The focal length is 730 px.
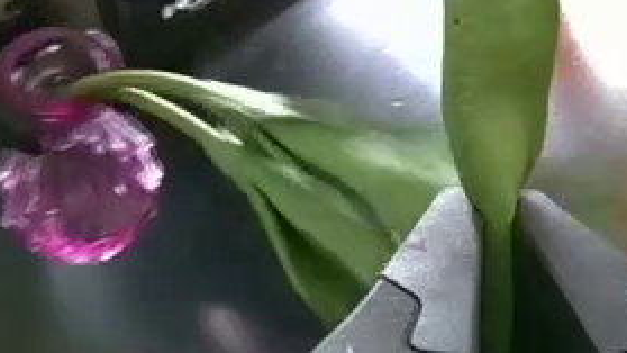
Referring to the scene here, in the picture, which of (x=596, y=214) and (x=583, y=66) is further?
(x=583, y=66)

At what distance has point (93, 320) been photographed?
36.0cm

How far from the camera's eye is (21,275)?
0.411 m

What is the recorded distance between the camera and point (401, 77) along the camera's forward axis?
0.431 meters

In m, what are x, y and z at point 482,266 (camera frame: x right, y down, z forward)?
(0.019, 0.010, 0.080)

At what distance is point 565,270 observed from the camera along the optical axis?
0.244 feet

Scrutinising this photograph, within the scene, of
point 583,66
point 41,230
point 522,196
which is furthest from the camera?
point 583,66

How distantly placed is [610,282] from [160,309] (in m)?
0.296

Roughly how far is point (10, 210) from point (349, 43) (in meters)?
0.275

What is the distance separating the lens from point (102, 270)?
0.388 meters

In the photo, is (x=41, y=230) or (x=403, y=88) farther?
(x=403, y=88)

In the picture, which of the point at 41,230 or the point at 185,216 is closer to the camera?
the point at 41,230

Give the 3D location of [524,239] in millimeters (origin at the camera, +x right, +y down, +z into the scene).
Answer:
(25, 8, 85)

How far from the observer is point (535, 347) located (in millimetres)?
82

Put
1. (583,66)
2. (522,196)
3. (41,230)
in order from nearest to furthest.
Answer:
(522,196), (41,230), (583,66)

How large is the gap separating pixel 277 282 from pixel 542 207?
249 millimetres

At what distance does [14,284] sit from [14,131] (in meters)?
0.178

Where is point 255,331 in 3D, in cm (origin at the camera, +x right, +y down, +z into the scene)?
(-2.2, 6.3, 31.6)

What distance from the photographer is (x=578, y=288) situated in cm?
7.0

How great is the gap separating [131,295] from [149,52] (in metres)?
0.248

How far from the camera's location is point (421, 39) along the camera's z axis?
0.461 m

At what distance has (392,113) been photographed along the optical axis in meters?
0.405

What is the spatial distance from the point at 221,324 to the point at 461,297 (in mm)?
265
